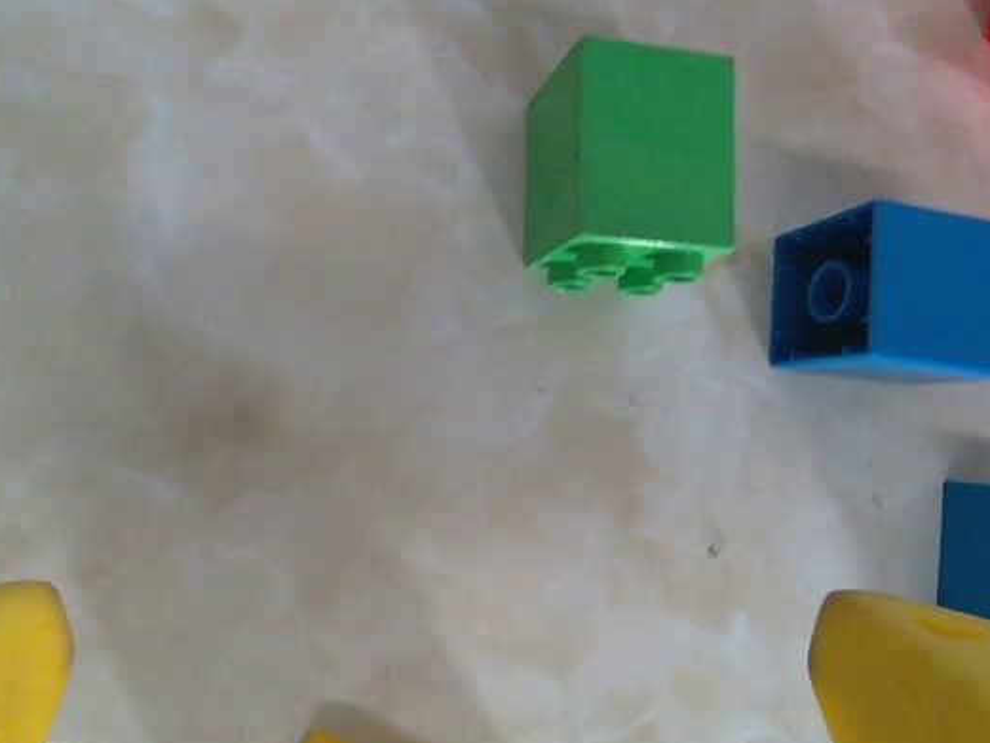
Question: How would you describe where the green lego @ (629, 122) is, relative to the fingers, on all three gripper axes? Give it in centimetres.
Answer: 3.5 cm right, 5.0 cm up, 7.3 cm forward

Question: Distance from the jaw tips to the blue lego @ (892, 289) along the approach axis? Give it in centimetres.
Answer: 6.6 cm

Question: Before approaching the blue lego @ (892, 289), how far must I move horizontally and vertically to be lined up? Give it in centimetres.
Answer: 8.8 cm right, 1.9 cm up

